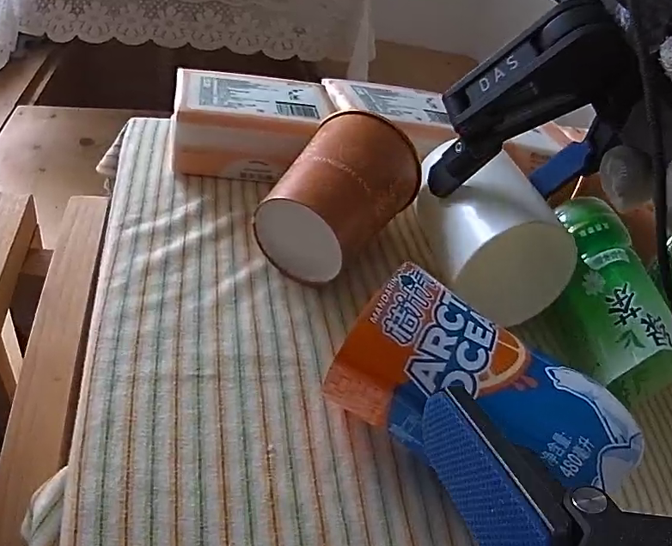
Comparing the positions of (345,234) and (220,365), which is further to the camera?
(345,234)

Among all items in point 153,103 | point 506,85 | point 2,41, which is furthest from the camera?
point 153,103

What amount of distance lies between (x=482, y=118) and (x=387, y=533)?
177 millimetres

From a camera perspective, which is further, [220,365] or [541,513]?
[220,365]

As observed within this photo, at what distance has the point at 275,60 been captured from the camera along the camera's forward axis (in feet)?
3.31

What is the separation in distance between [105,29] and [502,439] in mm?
1031

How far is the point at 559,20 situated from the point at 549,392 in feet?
0.46

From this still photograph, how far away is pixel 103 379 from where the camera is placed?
20.8 centimetres

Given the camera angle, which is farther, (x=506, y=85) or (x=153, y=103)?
(x=153, y=103)

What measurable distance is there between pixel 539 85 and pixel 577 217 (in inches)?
4.76

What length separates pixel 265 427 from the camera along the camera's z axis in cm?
21.6

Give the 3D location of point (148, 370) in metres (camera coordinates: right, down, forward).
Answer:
(-0.080, 0.044, 0.219)

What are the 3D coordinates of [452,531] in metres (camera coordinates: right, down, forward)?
(0.054, 0.107, 0.201)

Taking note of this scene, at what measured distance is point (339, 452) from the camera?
21.6 cm

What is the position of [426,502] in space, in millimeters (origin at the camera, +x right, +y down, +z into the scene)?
(42, 96, 208)

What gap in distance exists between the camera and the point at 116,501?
0.562 feet

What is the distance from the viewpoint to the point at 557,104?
0.21m

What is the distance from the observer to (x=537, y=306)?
0.29 meters

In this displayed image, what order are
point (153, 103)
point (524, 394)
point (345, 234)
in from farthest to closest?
1. point (153, 103)
2. point (345, 234)
3. point (524, 394)

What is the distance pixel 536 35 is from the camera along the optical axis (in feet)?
0.64

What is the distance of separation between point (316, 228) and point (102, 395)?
12.5cm

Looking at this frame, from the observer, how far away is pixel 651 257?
12.68 inches

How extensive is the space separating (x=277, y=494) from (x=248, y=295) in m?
0.11
